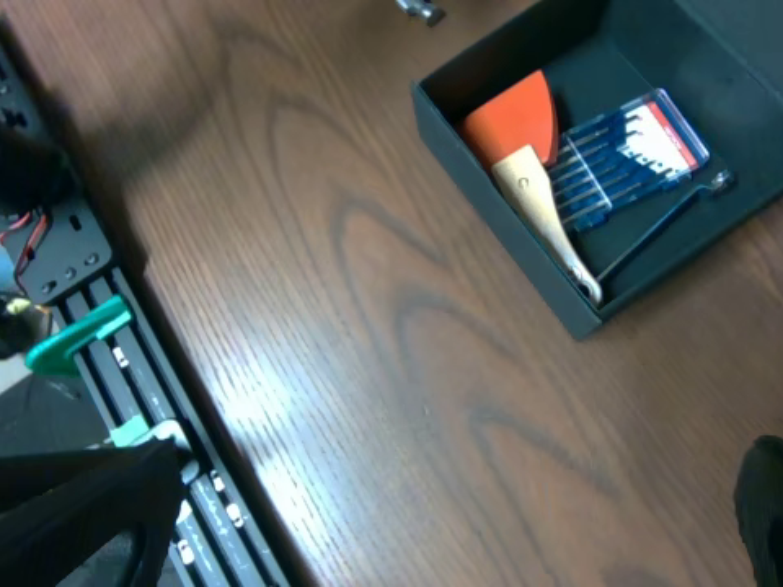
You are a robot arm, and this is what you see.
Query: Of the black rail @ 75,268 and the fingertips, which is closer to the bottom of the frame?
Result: The fingertips are nearer the bottom of the frame than the black rail @ 75,268.
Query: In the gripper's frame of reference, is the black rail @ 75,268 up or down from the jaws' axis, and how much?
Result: Move 7.7 centimetres down.
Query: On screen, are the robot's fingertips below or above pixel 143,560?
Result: In the photo, the robot's fingertips are above pixel 143,560.
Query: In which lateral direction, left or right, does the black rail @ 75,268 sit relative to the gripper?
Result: Hmm, left.
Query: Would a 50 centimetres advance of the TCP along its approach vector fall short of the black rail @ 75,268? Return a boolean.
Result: false
